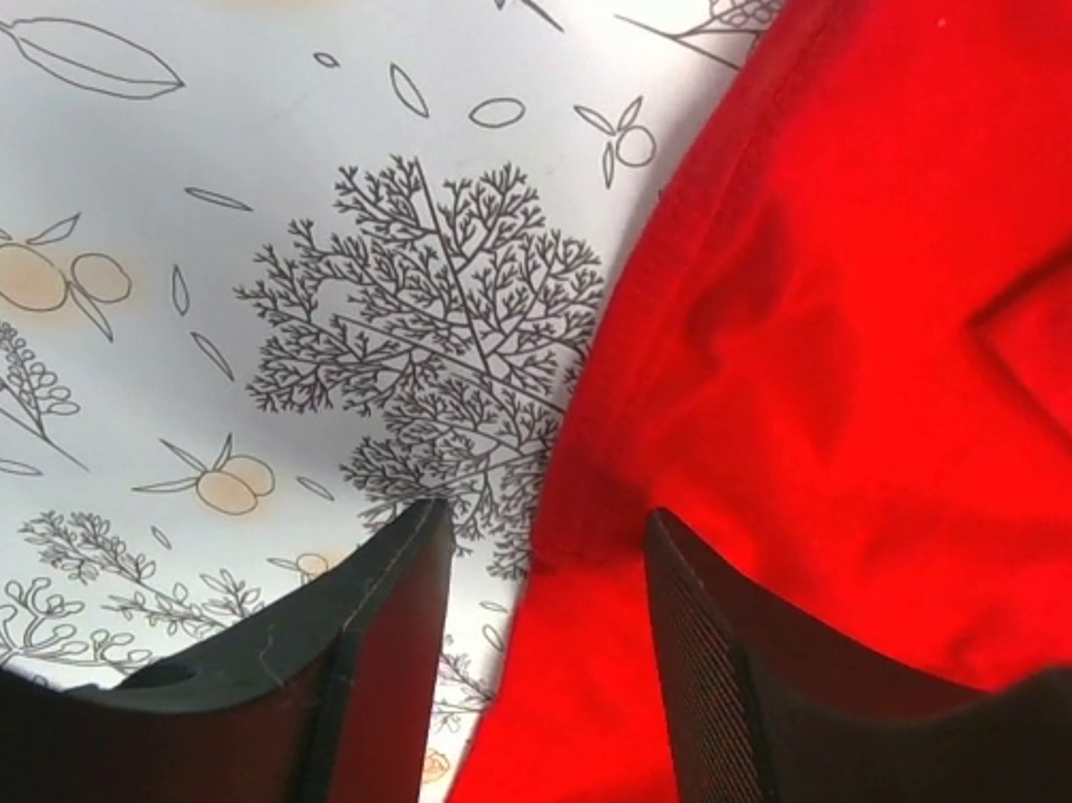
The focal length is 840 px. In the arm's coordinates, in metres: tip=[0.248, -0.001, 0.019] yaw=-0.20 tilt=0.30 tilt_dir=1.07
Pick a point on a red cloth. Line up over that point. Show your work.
Red cloth: at (921, 350)
Where the gripper would land: (538, 505)
Offset right in the image ≈ 0.063 m
Offset up in the image ≈ 0.031 m
Image right, in the arm's axes = (cos(yaw), sin(yaw)) = (cos(-0.20), sin(-0.20)) = (0.980, -0.199)
Image up, in the arm's axes = (-sin(yaw), cos(yaw)) = (0.199, 0.980)
Move = offset right * image right + offset up * image up = 0.063 * (0.980, -0.199) + 0.031 * (0.199, 0.980) = (0.068, 0.018) m
Target = tip + move = (0.248, -0.001) + (0.068, 0.018) = (0.316, 0.017) m
Distance to move = sqrt(0.068^2 + 0.018^2) = 0.070 m
Lined up already (within 0.02 m)? 0.070 >= 0.02, so no
